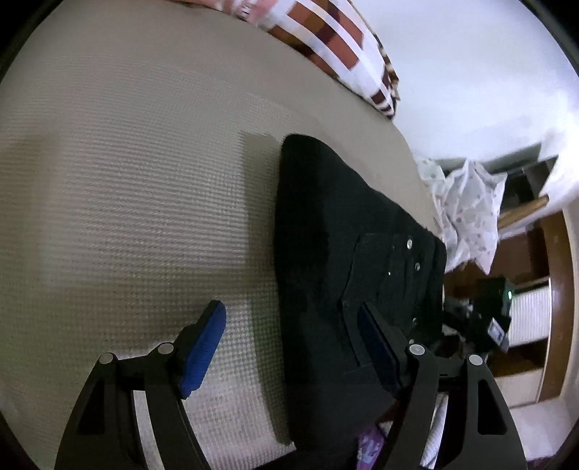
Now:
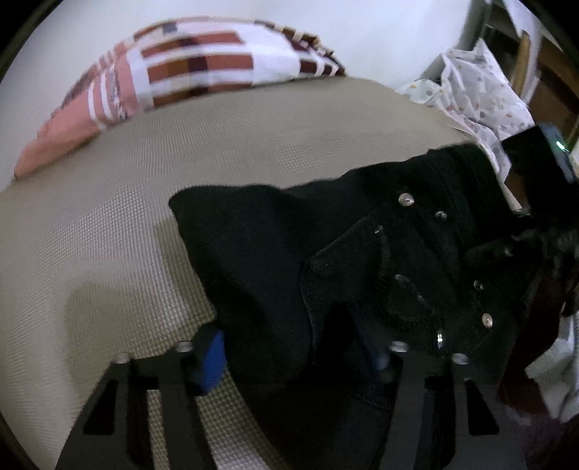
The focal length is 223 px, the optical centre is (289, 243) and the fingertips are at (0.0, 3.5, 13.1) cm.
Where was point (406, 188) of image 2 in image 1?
[412, 236]
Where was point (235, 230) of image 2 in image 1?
[337, 194]
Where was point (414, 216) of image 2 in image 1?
[407, 255]
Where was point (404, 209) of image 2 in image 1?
[405, 248]
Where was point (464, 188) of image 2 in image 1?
[432, 260]
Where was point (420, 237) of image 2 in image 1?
[404, 271]
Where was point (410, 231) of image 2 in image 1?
[402, 262]
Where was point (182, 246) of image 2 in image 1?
[272, 174]
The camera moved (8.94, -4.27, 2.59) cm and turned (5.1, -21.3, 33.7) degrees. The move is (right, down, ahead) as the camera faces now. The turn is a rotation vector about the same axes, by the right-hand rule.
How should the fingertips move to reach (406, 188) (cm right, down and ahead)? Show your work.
Match in image 1: (412, 236)
Lens distortion: large, but it mostly cancels out here
Corrected for the turn = (412, 236) rotated by (-5.1, 21.3, -33.7) degrees = (516, 139)
Parallax in x = 516 − 406 = 110 px
Pixels from centre = 516 − 289 = 227 px
Depth = (focal length × move right − pixels from centre × move ahead) ÷ parallax = (223 × 8.94 − 227 × 2.59) ÷ 110 = (1993.62 − 587.93) ÷ 110 = 1405.69 ÷ 110 = 12.8 cm
Right of the camera ≈ 7.6 cm
Down from the camera ≈ -3.6 cm
Offset = (right, down, depth) − fingertips = (7.6, -3.6, 12.8) − (0.0, 3.5, 13.1) = (7.6, -7.1, -0.3) cm
Is that point where the fingertips would close? no
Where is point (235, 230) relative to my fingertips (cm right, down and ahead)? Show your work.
Match in image 1: (337, 194)
Lens distortion: small
Corrected for the turn = (337, 194) rotated by (-5.1, 21.3, -33.7) degrees = (392, 163)
Parallax in x = 392 − 235 = 157 px
Pixels from centre = 392 − 289 = 103 px
Depth = (focal length × move right − pixels from centre × move ahead) ÷ parallax = (223 × 8.94 − 103 × 2.59) ÷ 157 = (1993.62 − 266.77) ÷ 157 = 1726.85 ÷ 157 = 11.0 cm
Right of the camera = (x − centre x) × depth ÷ focal length = (235 − 289) × 11.0 ÷ 223 = -2.7 cm
Down from the camera = (y − centre y) × depth ÷ focal length = (230 − 243) × 11.0 ÷ 223 = -0.6 cm
Offset = (right, down, depth) − fingertips = (-2.7, -0.6, 11.0) − (0.0, 3.5, 13.1) = (-2.7, -4.1, -2.1) cm
Is that point where the fingertips would close? no
